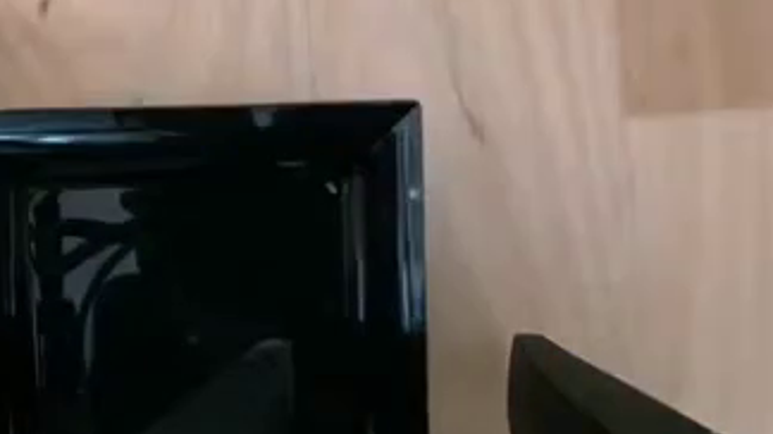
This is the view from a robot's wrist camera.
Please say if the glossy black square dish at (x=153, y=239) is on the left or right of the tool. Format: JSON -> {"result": "left"}
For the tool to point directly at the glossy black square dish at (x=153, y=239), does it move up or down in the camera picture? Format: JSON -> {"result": "up"}
